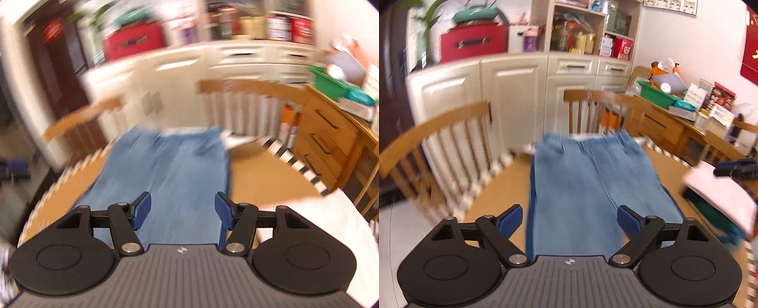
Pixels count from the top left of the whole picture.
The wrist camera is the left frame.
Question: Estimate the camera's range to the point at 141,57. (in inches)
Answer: 37

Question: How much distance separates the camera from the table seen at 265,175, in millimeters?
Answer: 437

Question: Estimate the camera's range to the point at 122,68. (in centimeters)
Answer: 98

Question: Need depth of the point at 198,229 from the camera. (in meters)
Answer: 0.36

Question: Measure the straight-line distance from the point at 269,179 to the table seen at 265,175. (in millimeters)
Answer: 16

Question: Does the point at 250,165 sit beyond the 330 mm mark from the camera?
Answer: yes

